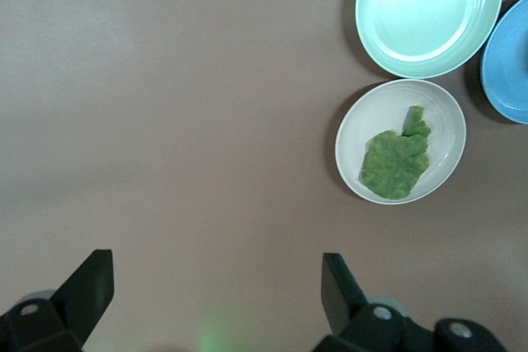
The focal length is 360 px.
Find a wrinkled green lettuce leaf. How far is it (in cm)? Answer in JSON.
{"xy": [395, 159], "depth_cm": 54.5}
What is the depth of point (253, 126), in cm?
53.8
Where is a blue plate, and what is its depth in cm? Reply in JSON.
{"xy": [507, 53], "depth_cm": 51.4}
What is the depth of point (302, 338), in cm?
66.2
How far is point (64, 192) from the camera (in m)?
0.558
